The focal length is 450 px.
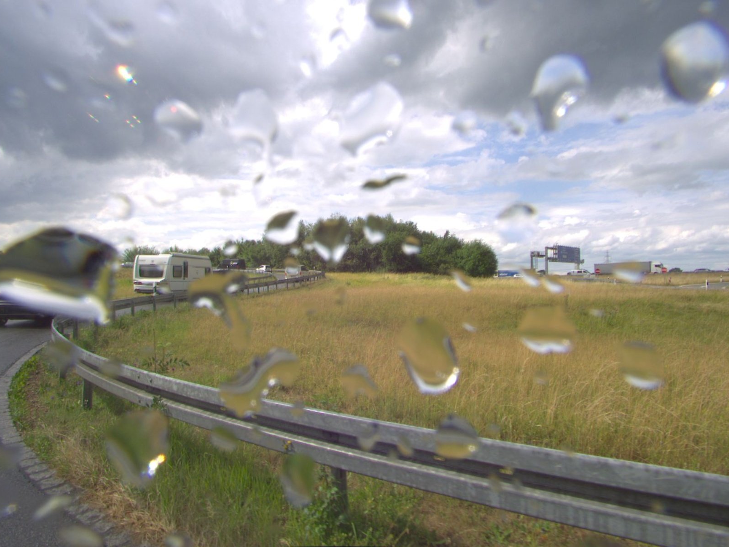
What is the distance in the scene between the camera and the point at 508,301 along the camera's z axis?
2675 centimetres

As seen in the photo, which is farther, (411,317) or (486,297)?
(486,297)

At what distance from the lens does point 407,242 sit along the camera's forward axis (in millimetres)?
80425

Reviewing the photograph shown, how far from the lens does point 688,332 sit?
18212 mm

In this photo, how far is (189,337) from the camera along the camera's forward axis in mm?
10898

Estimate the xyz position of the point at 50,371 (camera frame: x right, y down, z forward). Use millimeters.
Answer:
(-5376, 1618, 7313)

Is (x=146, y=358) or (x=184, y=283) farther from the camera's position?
(x=184, y=283)

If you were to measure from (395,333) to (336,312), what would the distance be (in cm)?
526

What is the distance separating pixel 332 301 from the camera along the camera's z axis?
26232 millimetres

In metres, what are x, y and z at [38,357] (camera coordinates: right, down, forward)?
(-6.60, 1.63, 8.64)

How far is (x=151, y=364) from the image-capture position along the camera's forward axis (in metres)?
8.40

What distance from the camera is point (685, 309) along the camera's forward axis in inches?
933

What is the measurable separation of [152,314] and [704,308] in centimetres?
2558

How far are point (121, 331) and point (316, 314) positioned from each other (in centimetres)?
872

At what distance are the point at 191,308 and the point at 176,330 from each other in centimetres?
709

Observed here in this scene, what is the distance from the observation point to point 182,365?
27.4 ft

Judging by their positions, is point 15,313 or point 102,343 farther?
point 15,313

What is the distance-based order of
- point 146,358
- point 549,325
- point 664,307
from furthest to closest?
1. point 664,307
2. point 549,325
3. point 146,358

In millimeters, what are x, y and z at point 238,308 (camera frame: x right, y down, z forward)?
(-5728, 1511, 19923)

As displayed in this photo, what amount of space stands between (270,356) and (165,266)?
1785cm

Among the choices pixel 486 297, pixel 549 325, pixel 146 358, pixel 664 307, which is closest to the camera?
pixel 146 358

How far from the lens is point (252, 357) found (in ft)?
28.6

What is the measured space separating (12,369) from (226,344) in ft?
13.9
